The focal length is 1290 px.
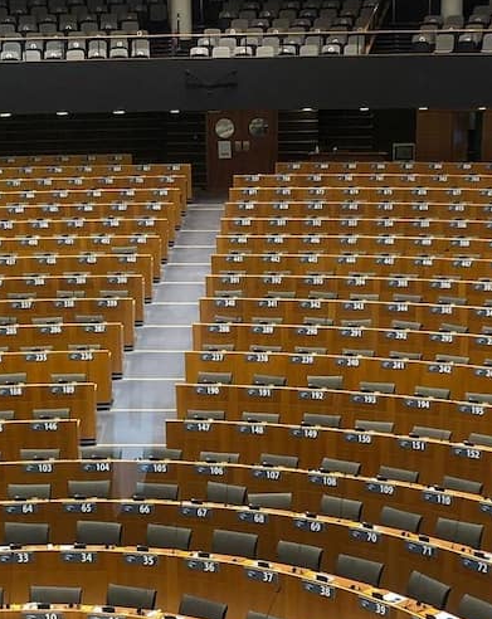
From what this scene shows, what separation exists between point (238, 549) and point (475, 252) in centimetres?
834

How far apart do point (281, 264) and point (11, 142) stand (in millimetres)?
9673

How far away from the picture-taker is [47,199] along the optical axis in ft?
69.0

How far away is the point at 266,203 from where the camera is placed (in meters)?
20.9

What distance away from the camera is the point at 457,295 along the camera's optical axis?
16.6 m

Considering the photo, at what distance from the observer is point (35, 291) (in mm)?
17252

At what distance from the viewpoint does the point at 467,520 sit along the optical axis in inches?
447

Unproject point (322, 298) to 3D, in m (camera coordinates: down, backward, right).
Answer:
(-0.13, -17.00, 0.99)

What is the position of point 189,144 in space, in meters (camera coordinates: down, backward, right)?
(-3.22, -25.94, -1.13)

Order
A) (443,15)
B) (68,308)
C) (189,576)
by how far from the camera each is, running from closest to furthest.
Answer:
(189,576) < (68,308) < (443,15)

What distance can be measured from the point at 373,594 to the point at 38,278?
878 centimetres

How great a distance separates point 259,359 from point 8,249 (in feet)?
17.6

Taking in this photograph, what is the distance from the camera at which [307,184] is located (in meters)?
22.0

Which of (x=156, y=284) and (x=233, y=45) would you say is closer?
(x=156, y=284)

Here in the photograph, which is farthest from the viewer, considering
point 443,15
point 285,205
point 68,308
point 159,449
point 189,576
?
point 443,15

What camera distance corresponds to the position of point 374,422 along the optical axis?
13770mm

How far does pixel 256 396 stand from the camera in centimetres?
1412

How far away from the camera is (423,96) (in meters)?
22.3

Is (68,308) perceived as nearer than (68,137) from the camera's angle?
Yes

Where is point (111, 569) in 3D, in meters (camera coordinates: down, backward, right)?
(2.23, -10.93, -1.16)

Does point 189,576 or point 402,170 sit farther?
point 402,170

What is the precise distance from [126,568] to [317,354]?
196 inches

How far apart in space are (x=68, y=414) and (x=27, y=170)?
9513mm
